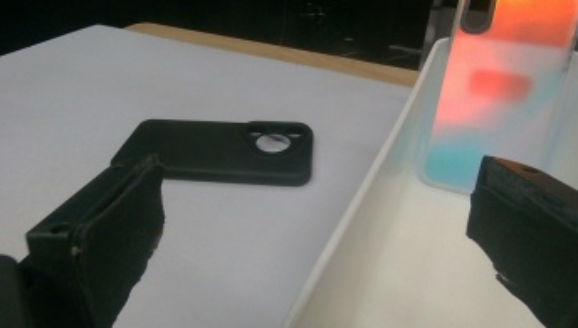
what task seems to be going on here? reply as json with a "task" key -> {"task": "seems to be moving phone cases between the table and the white bin"}
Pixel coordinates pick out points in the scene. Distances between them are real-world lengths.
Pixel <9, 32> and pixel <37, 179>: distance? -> 999 mm
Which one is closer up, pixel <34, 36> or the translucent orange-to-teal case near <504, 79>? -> the translucent orange-to-teal case near <504, 79>
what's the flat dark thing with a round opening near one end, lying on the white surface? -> a black phone case
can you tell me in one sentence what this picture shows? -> a robot gripper's two dark fingers reach over a white surface where a black phone case lies, next to a white bin with a colorful translucent phone case in it.
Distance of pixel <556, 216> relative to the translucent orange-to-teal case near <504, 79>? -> 222 mm
